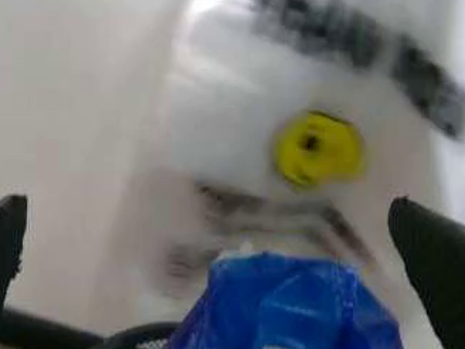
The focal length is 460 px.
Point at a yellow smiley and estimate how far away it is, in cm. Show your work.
Location: (318, 149)
Edges: (273, 157), (361, 138)
Apparent size = sqrt((361 - 273)^2 + (157 - 138)^2) = 90 px
Physical size: about 8.0 cm
Depth = focal length * physical size / apparent size = 460 * 8.0 / 90 = 40.9 cm
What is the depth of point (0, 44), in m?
0.385
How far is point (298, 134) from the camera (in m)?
0.398
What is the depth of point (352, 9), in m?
0.351
